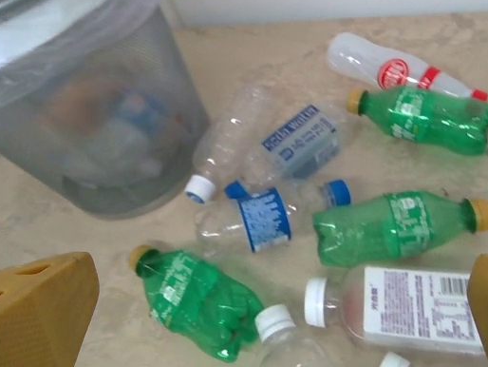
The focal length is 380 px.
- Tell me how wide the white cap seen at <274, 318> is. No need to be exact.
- About 20 millimeters, judging by the image.
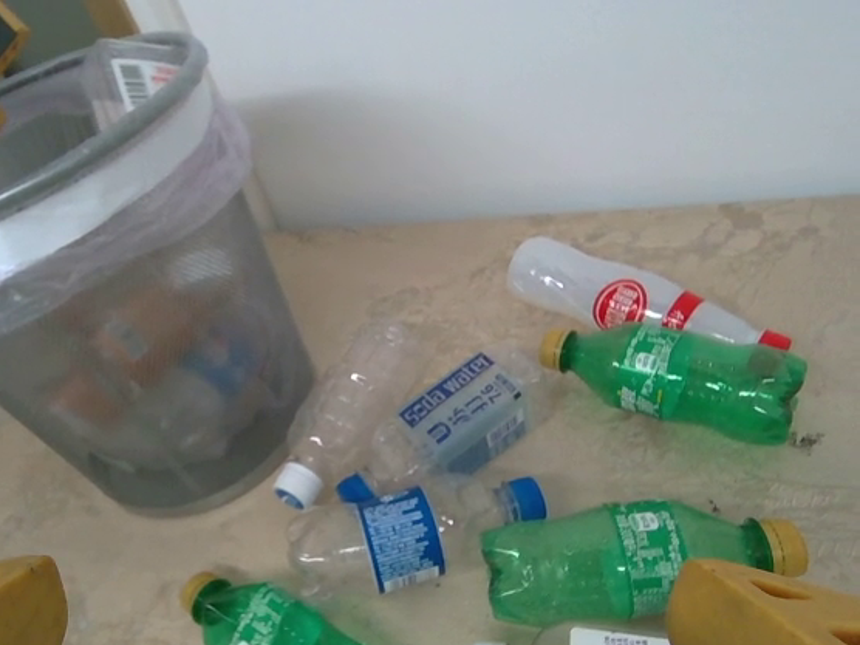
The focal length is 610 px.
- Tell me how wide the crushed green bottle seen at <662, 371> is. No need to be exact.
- About 57 millimeters, judging by the image.
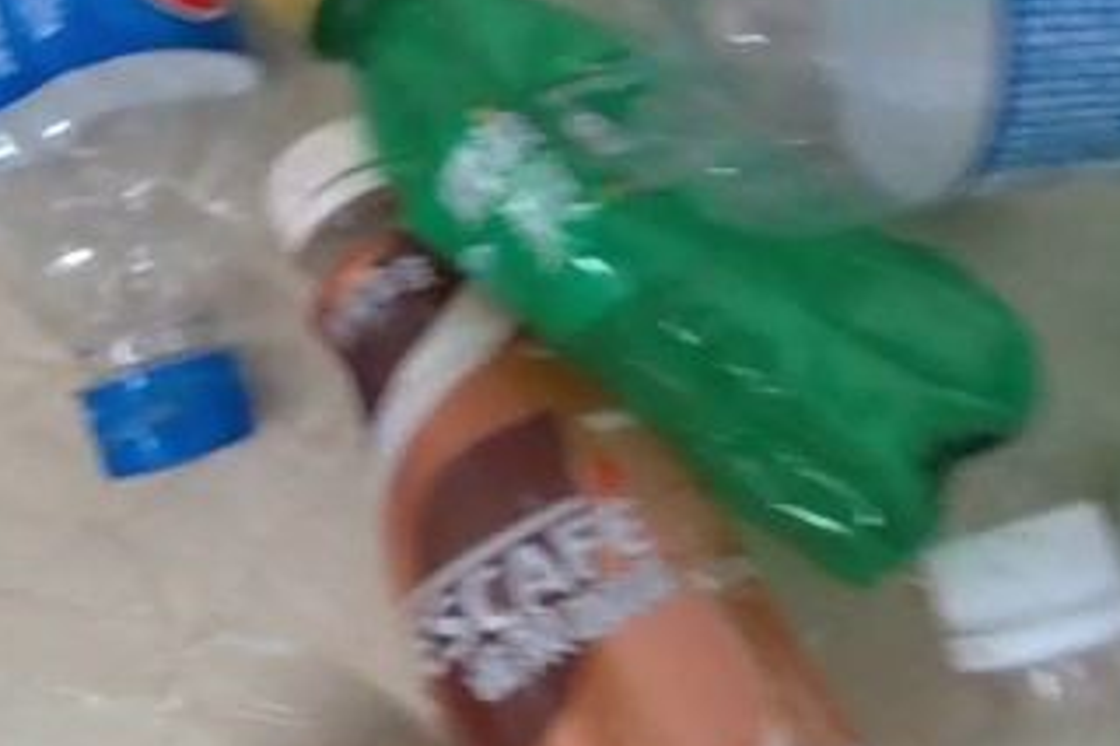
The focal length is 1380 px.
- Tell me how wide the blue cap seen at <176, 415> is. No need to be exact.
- About 18 millimeters, judging by the image.
